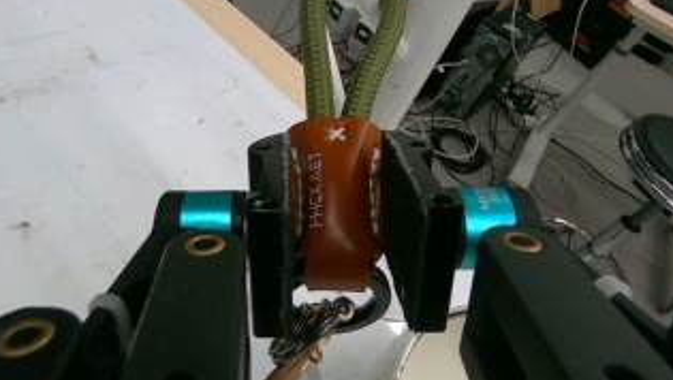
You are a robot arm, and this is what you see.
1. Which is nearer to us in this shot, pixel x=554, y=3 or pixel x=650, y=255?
pixel x=650, y=255
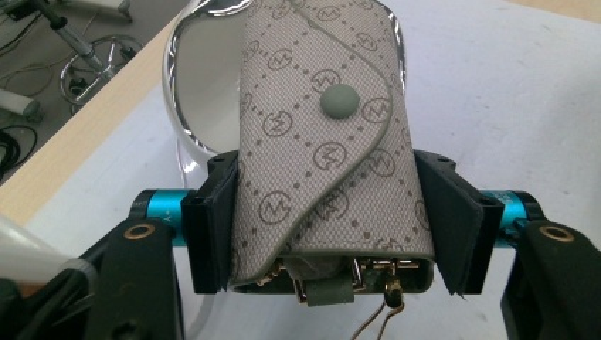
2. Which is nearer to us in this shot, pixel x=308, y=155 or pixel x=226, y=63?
pixel x=308, y=155
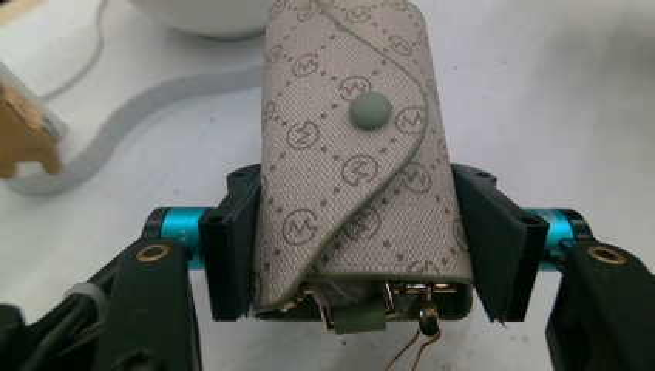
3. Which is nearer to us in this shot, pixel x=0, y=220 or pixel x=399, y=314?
pixel x=399, y=314
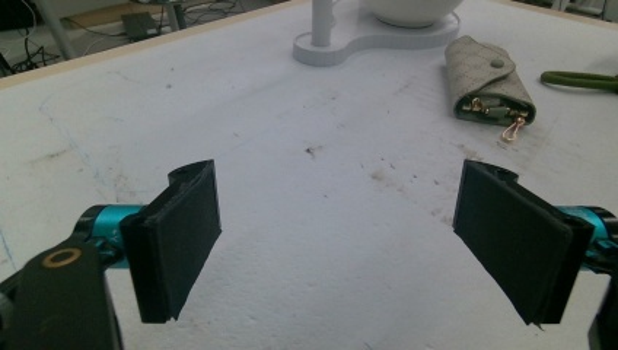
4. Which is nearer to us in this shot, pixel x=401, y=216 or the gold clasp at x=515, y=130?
pixel x=401, y=216
